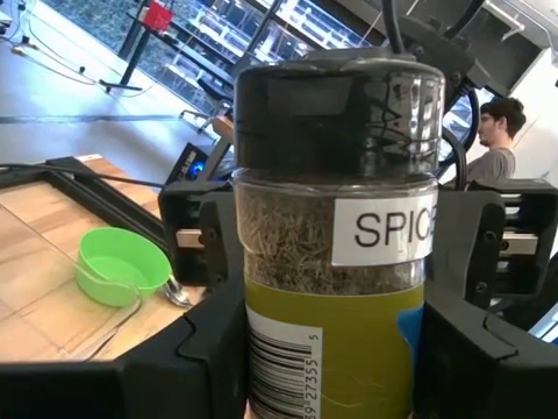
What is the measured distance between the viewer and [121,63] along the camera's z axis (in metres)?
4.46

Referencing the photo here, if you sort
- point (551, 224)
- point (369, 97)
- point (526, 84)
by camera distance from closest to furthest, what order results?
point (369, 97) < point (551, 224) < point (526, 84)

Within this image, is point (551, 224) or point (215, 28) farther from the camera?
point (215, 28)

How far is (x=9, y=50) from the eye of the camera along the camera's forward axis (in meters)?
3.48

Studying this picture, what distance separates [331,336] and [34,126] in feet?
10.21

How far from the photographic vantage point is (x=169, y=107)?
4670mm

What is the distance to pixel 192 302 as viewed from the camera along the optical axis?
56.2 cm

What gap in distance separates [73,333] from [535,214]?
0.43 metres

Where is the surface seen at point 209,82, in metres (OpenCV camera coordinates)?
(-0.808, -1.495, 4.463)

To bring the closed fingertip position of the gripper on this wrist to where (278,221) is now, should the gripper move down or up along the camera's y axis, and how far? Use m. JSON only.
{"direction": "up", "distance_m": 0.018}

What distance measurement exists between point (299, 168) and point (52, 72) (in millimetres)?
4386

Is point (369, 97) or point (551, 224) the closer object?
point (369, 97)

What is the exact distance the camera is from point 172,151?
11.951 feet

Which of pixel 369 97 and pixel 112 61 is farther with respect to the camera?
pixel 112 61

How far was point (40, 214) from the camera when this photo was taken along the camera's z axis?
537 mm

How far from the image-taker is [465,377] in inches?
2.49

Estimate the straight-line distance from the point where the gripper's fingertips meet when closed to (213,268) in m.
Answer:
0.08

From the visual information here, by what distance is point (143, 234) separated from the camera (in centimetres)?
61.9

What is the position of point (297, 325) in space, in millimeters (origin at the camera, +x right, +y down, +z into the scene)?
(3, 22, 71)

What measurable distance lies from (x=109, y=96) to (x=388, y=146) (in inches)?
176.71

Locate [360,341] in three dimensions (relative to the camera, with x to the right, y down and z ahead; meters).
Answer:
(0.016, 0.025, 0.070)

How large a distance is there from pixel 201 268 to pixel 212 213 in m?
0.05

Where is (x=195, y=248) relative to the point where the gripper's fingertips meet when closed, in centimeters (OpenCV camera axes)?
(-5.7, 0.0, 8.9)

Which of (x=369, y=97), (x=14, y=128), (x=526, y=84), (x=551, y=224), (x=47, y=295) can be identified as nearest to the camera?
(x=369, y=97)

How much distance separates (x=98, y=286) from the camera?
1.472 ft

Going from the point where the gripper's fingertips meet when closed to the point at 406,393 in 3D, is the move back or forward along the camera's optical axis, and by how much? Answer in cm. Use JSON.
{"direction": "back", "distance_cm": 3.1}

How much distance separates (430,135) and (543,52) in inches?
189.36
